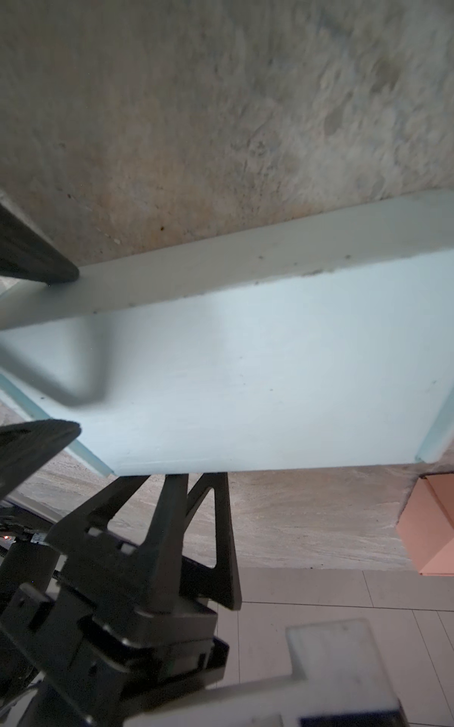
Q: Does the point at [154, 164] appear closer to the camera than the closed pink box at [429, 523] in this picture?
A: Yes
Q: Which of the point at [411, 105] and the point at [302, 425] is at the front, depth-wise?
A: The point at [411, 105]
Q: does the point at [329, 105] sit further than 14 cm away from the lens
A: No
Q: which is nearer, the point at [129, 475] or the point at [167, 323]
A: The point at [167, 323]
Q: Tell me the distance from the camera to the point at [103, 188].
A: 8.6 cm
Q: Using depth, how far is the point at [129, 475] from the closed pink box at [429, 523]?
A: 23.5 cm
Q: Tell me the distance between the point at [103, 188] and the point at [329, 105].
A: 6.8 cm
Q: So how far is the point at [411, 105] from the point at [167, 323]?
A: 8.7 cm
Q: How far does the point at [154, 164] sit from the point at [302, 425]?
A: 10.4 cm
